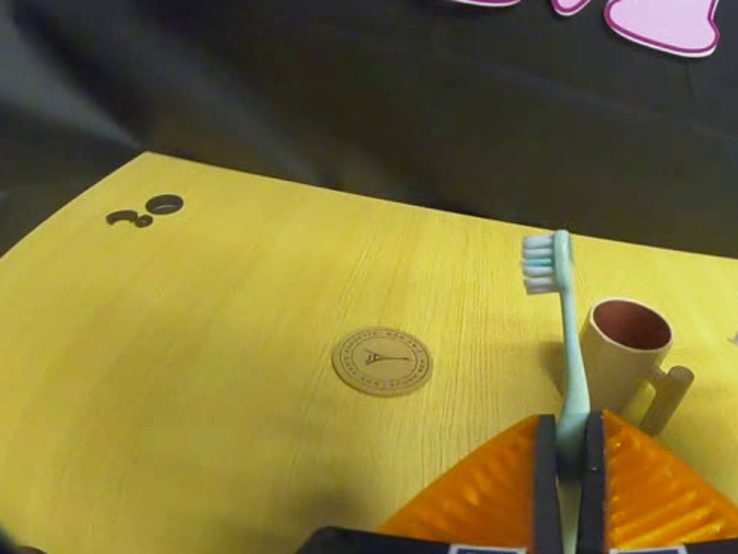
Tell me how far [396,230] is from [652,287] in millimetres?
345

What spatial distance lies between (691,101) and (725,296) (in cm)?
30.9

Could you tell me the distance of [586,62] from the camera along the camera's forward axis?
1.394ft

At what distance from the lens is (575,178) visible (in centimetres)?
53.7

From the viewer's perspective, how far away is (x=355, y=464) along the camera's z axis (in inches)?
13.65

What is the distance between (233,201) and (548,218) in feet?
1.404

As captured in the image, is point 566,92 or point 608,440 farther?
point 566,92

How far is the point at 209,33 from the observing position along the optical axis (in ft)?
1.609

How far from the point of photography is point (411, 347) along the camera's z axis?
0.462 meters

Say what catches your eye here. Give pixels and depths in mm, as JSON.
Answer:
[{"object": "cup", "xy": [630, 357], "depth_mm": 315}, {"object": "toothbrush", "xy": [574, 384], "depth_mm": 138}]

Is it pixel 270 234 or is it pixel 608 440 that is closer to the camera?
pixel 608 440

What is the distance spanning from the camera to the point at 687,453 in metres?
0.332

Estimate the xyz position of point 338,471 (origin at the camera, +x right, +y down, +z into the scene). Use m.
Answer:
(-0.035, 0.163, 0.340)

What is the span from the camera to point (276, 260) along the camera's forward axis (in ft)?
1.846

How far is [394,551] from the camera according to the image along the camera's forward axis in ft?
0.246

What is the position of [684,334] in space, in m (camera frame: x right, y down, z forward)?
(0.349, 0.087, 0.462)

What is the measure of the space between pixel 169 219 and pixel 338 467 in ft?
1.355

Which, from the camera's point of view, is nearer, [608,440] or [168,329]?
[608,440]
